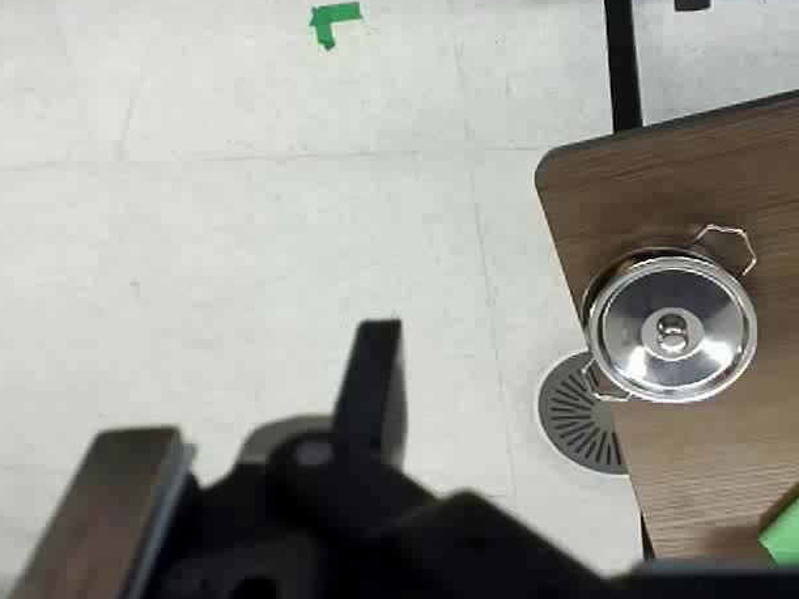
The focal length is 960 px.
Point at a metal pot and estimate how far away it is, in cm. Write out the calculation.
Pixel: (666, 305)
Edges: (582, 313), (755, 313)
Size in the image = 755 - 582 = 173 px
True size ≈ 10.3 cm
Depth = focal length × true size / size in the image = 960 × 10.3 / 173 = 57.2 cm
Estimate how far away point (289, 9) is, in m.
1.375
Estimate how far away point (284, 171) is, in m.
1.489
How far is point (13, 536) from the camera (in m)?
2.013
